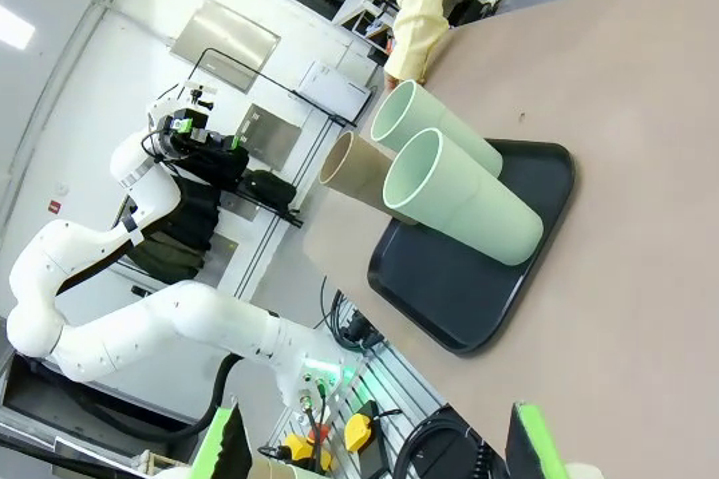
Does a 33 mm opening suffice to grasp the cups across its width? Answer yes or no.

No

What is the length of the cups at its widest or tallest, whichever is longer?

173 mm

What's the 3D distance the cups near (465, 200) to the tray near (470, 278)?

157 mm

